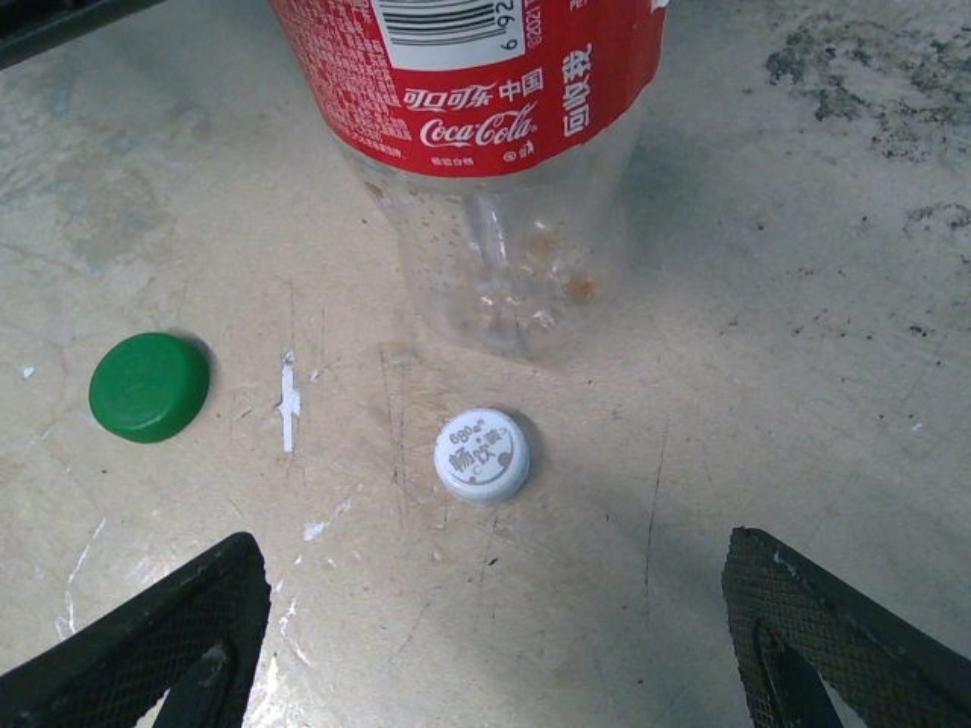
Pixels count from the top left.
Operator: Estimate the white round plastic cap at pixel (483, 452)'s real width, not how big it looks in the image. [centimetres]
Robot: The estimated width of the white round plastic cap at pixel (483, 452) is 3.0 centimetres.
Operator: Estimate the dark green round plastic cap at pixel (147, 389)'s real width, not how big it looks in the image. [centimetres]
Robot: The estimated width of the dark green round plastic cap at pixel (147, 389) is 4.1 centimetres.
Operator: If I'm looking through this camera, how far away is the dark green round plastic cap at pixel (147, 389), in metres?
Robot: The range from the camera to the dark green round plastic cap at pixel (147, 389) is 0.210 metres.
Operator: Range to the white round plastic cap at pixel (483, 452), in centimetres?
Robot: Looking through the camera, the white round plastic cap at pixel (483, 452) is about 18.6 centimetres away.
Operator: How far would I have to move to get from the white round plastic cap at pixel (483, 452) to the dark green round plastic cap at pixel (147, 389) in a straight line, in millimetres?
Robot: Between the white round plastic cap at pixel (483, 452) and the dark green round plastic cap at pixel (147, 389), the distance is 124 millimetres.
